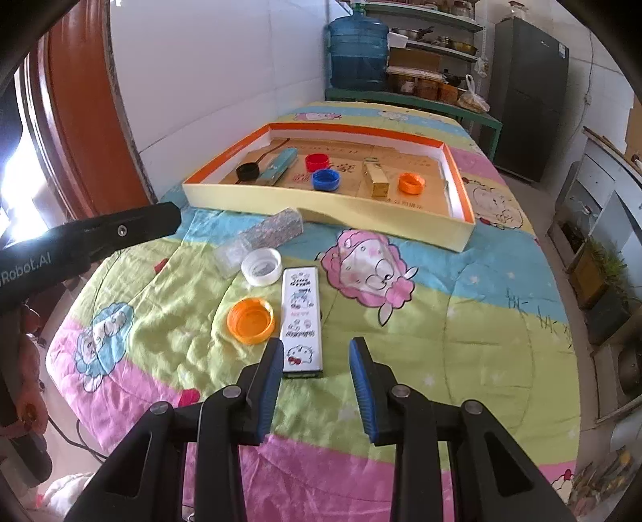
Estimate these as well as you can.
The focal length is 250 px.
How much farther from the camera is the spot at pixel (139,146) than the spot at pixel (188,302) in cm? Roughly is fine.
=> 5 cm
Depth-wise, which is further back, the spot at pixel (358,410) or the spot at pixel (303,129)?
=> the spot at pixel (303,129)
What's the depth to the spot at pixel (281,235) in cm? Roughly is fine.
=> 20 cm
